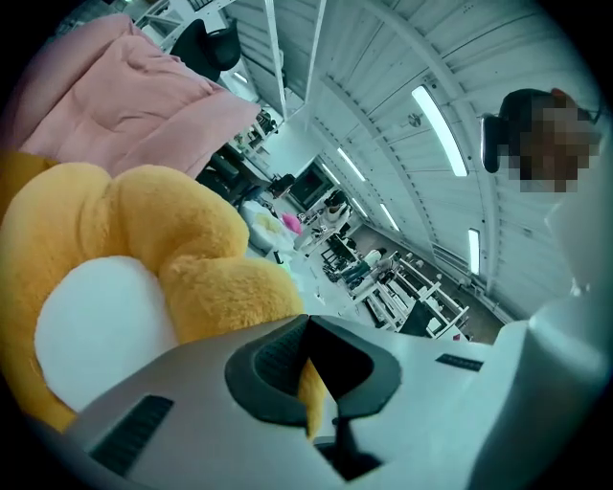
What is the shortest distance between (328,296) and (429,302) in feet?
9.10

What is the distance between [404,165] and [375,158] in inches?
36.91

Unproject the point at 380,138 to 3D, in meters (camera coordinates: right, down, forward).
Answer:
(1.513, -2.244, 2.454)

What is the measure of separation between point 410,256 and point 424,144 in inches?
145.37

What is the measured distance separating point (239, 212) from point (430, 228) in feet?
14.84

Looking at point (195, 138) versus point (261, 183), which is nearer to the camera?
point (195, 138)

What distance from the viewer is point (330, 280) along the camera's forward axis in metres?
3.10

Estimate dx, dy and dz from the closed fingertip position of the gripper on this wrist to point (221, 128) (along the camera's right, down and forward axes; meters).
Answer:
(-0.149, -0.241, 0.065)

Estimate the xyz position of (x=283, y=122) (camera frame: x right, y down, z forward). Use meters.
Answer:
(-0.387, -1.835, 1.760)

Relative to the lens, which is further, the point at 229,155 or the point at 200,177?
the point at 229,155

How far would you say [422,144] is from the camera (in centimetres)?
176.3

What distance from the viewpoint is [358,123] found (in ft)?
8.72

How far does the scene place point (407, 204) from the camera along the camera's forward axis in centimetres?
362.9

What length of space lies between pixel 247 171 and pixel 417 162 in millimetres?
3083

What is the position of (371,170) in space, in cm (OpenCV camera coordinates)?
(192.7, -228.5, 399.2)

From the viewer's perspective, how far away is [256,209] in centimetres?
178.5

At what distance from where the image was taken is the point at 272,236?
1.62 m

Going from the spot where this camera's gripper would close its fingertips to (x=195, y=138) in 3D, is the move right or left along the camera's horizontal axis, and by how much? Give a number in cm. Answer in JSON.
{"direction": "left", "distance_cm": 16.5}

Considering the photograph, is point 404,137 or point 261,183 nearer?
point 261,183

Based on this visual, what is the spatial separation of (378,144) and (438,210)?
200.0cm

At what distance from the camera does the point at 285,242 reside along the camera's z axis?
1819mm

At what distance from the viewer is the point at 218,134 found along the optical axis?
0.579 ft

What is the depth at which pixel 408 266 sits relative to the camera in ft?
13.12

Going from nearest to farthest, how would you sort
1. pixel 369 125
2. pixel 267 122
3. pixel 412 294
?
pixel 267 122 → pixel 369 125 → pixel 412 294

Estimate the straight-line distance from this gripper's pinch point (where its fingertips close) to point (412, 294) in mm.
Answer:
4493

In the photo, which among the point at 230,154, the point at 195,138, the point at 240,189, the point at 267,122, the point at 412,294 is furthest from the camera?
the point at 412,294

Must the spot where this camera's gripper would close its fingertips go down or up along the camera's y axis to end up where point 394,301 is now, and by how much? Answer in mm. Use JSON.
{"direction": "down", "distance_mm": 764}
